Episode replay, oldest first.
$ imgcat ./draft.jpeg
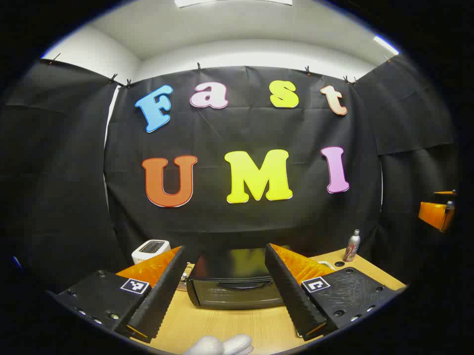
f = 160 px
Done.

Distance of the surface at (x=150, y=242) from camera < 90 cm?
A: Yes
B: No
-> A
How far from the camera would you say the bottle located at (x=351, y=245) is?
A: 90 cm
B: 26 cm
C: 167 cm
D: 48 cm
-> D
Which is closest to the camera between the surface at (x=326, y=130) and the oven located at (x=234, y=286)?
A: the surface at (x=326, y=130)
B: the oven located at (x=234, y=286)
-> B
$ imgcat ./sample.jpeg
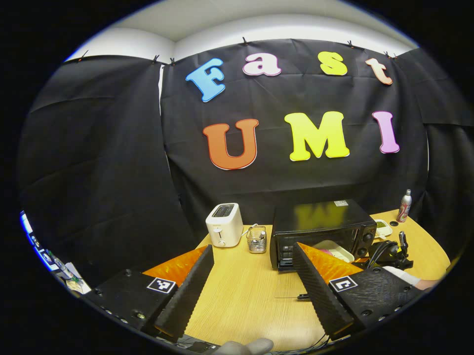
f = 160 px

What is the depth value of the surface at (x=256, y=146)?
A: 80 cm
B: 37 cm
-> A
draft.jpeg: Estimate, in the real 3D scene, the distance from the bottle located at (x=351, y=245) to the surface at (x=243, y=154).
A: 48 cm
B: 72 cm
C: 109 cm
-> B
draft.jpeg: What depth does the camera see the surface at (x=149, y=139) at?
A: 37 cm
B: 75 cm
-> B
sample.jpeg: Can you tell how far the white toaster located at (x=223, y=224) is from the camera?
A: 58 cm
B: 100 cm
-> A
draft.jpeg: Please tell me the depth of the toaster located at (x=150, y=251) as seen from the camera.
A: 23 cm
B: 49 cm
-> B
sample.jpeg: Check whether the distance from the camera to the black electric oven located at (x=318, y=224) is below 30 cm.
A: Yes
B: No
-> B
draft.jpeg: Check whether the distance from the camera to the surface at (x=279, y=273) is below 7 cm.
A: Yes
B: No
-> B
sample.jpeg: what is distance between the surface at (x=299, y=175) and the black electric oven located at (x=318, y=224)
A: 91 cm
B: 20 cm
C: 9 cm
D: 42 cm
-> D
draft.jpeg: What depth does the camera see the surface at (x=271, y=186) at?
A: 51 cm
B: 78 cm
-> B
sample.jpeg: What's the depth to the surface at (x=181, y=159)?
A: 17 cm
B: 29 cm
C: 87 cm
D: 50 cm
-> C
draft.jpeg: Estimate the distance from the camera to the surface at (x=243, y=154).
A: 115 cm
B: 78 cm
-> B
